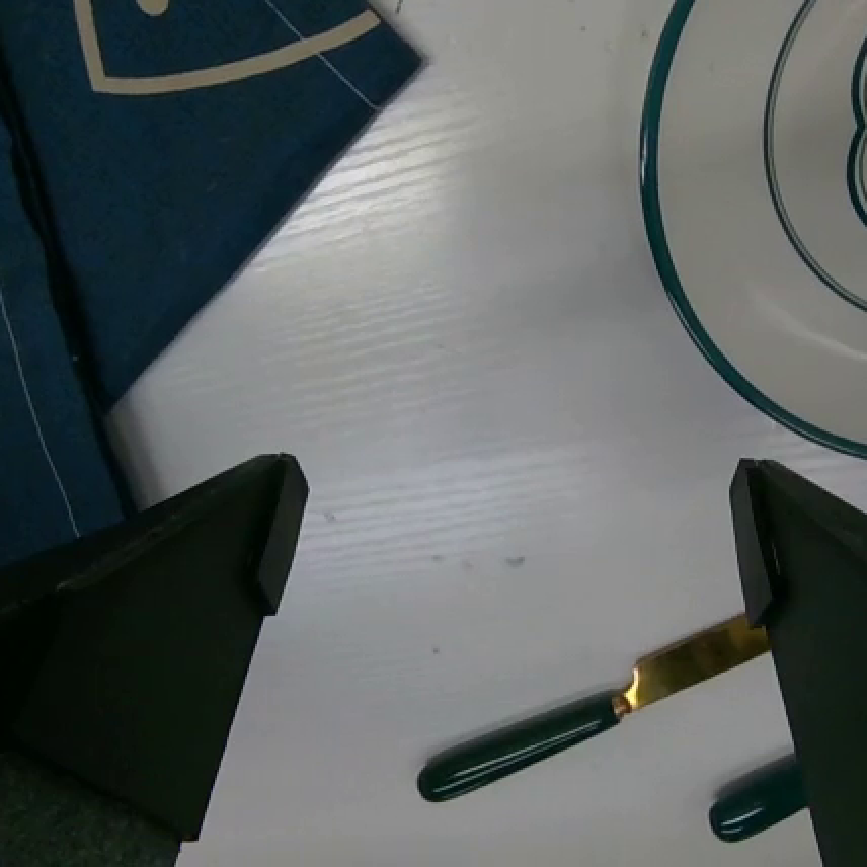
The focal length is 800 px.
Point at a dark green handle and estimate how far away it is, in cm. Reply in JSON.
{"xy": [475, 764], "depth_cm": 28.7}
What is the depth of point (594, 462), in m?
0.254
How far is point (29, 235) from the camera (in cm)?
23.4
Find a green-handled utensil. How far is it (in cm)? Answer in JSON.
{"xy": [673, 669], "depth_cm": 27.6}
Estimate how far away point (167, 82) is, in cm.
22.1
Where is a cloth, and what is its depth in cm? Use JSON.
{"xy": [195, 61], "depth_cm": 21.9}
